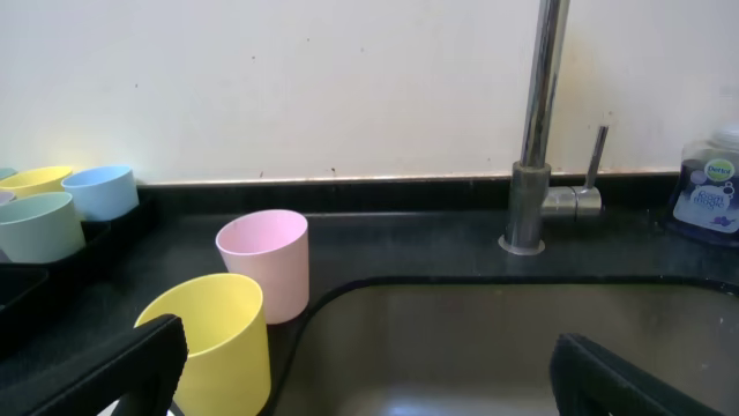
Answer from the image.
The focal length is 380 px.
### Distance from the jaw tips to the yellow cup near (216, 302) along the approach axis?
0.14 m.

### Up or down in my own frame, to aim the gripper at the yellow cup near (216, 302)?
Down.

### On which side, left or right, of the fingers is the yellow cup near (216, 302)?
Left.

